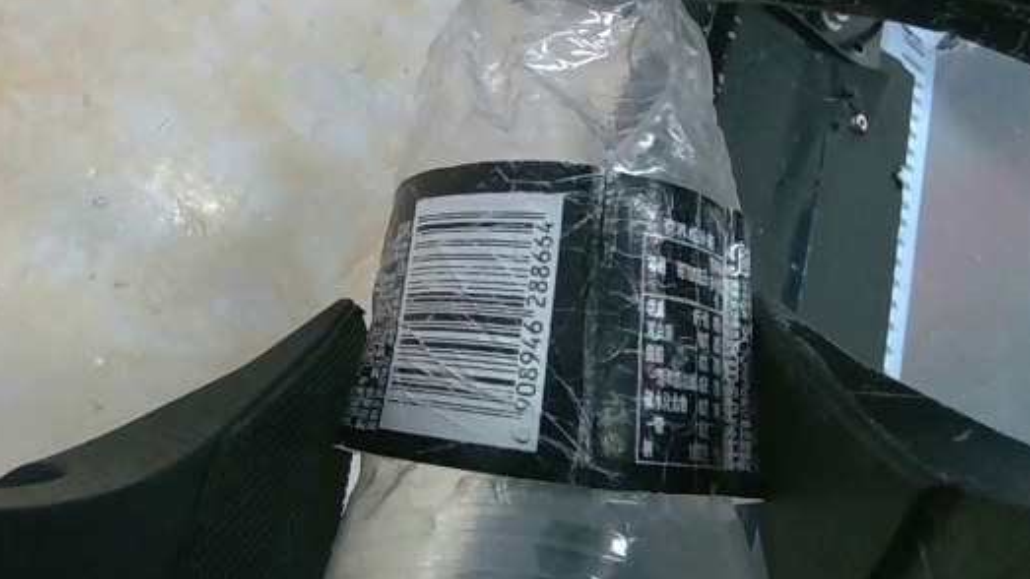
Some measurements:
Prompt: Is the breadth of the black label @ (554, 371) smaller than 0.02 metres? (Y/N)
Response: N

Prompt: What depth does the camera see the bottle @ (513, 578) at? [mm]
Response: 99 millimetres

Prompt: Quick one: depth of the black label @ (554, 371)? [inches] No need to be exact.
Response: 4 inches

